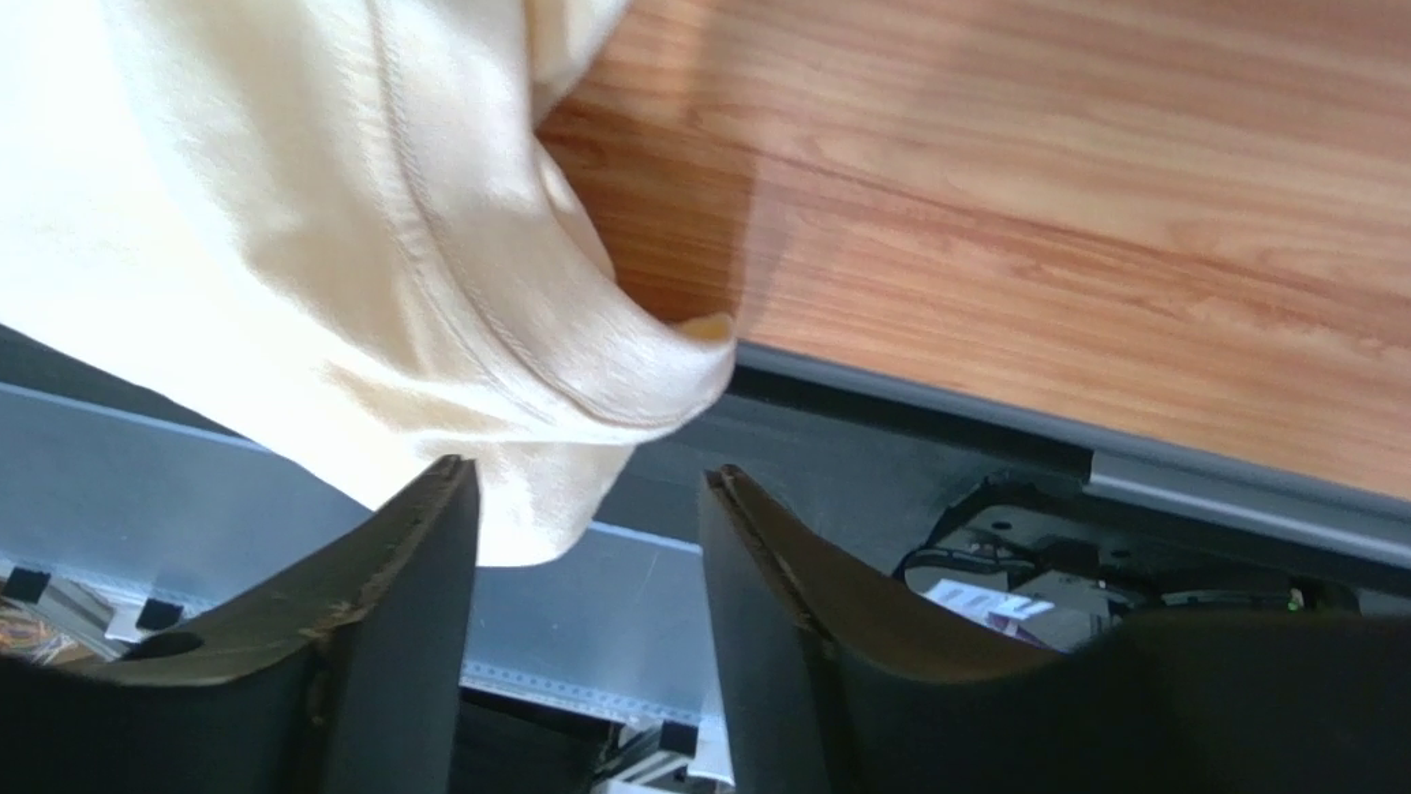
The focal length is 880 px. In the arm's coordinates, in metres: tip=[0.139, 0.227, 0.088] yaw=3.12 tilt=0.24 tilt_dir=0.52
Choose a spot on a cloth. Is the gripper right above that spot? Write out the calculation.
Cloth: pixel (329, 248)
Spot straight below the gripper: (627, 292)
Error right in the image ≈ -0.057 m
Error up in the image ≈ 0.007 m
Image right, in the arm's axes = (cos(yaw), sin(yaw)) = (cos(3.12), sin(3.12)) = (-1.000, 0.022)
Image up, in the arm's axes = (-sin(yaw), cos(yaw)) = (-0.022, -1.000)
Move = error right × image right + error up × image up = -0.057 × (-1.000, 0.022) + 0.007 × (-0.022, -1.000) = (0.057, -0.008) m
Goal = tip + move = (0.139, 0.227) + (0.057, -0.008) = (0.196, 0.219) m
Distance to move = √(0.057² + (-0.008)²) = 0.058 m
Lined up (within 0.02 m)? 0.058 ≥ 0.02, so no
